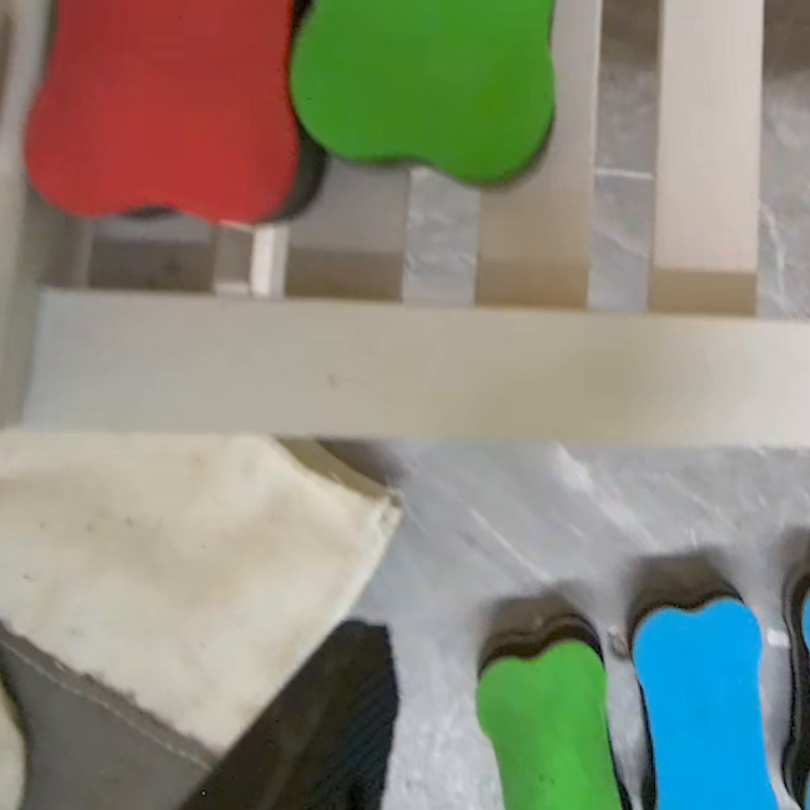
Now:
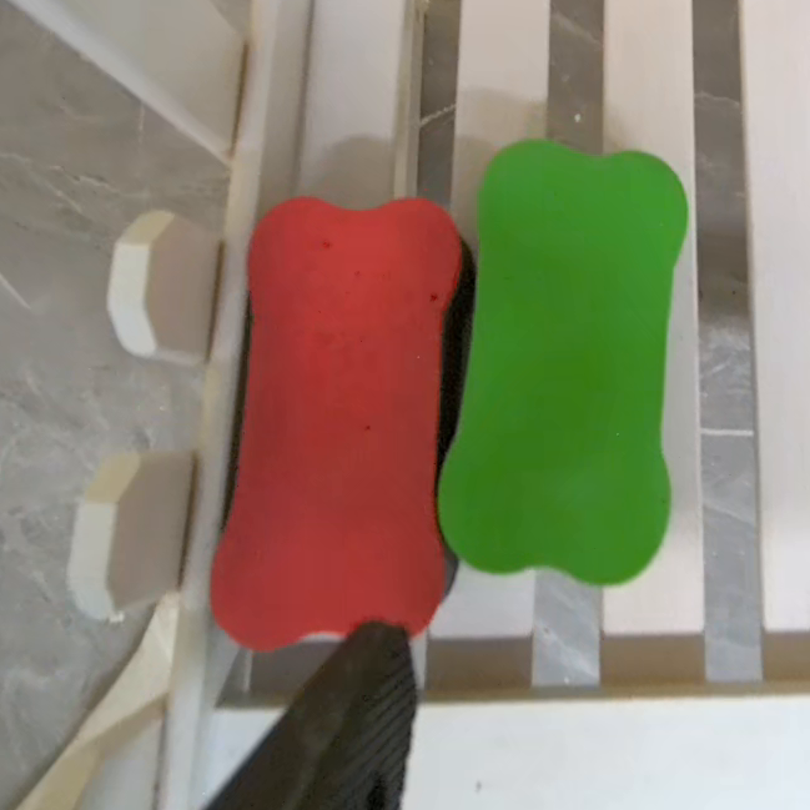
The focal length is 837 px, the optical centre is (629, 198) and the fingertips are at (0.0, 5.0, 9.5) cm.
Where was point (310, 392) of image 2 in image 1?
out of view
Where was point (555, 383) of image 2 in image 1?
out of view
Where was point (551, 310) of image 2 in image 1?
out of view
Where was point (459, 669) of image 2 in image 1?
[321, 281]
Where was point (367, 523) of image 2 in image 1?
[207, 89]
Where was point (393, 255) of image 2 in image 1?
out of view
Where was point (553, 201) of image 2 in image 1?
out of view
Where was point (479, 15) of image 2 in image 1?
out of view
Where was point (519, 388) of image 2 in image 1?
out of view
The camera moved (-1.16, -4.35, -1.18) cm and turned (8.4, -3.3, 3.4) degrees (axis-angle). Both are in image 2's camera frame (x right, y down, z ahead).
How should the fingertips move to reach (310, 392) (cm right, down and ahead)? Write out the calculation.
Match in image 1: out of view, so can't triangulate
Depth by eye ≈ 14.2 cm
Right of the camera ≈ -5.4 cm
Down from the camera ≈ 3.1 cm
From the fingertips = (right, down, depth) − fingertips = (-5.4, 3.1, 14.2) − (0.0, 5.0, 9.5) = (-5.4, -1.9, 4.7) cm
Between the fingers? no
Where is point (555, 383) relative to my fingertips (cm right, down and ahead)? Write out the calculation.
Match in image 1: out of view, so can't triangulate
Depth by eye ≈ 14.5 cm
Right of the camera ≈ -1.3 cm
Down from the camera ≈ 3.0 cm
From the fingertips = (right, down, depth) − fingertips = (-1.3, 3.0, 14.5) − (0.0, 5.0, 9.5) = (-1.3, -2.0, 5.0) cm
Between the fingers? no
